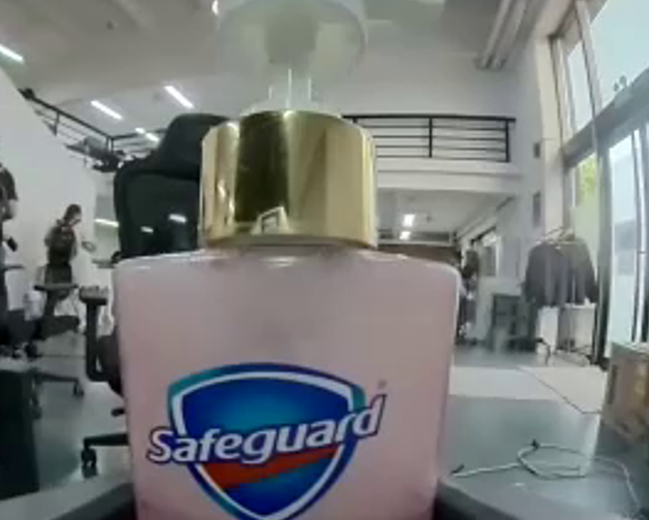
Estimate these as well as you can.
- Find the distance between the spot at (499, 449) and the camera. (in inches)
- 65.4 inches
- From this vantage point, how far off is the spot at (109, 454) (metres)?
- 1.215 metres
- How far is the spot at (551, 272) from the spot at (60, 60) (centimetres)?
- 981.5 centimetres
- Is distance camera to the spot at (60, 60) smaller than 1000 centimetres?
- yes
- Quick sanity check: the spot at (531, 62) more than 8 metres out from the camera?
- no
